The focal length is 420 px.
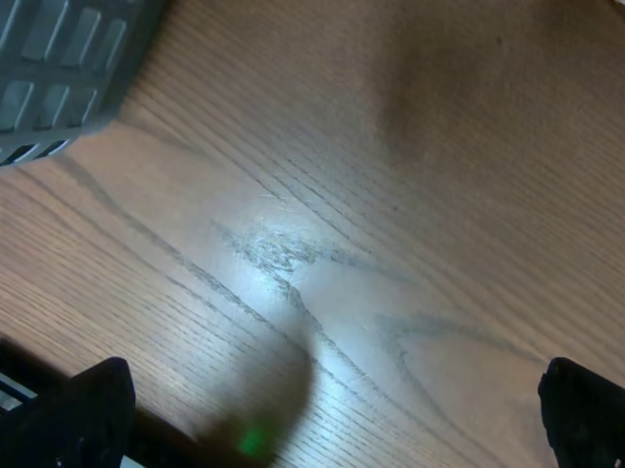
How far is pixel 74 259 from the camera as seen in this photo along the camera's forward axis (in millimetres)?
294

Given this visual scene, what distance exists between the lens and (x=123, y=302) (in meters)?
0.295

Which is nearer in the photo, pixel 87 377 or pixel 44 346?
pixel 87 377

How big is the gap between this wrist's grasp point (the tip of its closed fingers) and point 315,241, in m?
0.171

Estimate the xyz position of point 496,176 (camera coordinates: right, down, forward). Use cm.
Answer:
(10.6, -3.3, 23.9)

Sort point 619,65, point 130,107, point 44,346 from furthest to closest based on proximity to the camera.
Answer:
1. point 44,346
2. point 130,107
3. point 619,65

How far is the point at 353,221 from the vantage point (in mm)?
258

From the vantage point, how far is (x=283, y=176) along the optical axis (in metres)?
0.258

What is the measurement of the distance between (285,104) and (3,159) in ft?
0.461

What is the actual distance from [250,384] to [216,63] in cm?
20.9

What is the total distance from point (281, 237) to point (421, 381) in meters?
0.131

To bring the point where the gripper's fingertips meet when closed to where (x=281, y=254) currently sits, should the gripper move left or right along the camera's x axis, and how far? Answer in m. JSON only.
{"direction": "left", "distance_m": 0.023}

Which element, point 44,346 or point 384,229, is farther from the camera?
point 44,346

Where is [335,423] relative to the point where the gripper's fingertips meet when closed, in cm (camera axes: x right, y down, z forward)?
(1.2, 9.7, 19.5)

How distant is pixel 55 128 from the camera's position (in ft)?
0.672

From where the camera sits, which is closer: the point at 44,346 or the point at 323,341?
the point at 323,341

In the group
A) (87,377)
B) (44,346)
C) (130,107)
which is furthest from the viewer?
(44,346)

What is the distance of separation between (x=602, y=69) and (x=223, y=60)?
0.211m

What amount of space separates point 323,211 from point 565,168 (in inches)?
5.56

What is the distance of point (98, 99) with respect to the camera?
0.226 m

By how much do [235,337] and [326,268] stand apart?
0.263ft

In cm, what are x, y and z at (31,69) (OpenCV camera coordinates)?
(-10.8, -6.4, 16.8)

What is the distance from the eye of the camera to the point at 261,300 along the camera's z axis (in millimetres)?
278

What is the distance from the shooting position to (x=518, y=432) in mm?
270

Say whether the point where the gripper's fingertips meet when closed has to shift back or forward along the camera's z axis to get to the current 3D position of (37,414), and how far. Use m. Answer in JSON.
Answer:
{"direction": "back", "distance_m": 0.025}

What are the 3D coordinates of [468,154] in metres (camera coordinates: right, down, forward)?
(0.090, -0.046, 0.239)

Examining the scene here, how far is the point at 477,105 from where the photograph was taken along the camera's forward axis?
23.2 centimetres
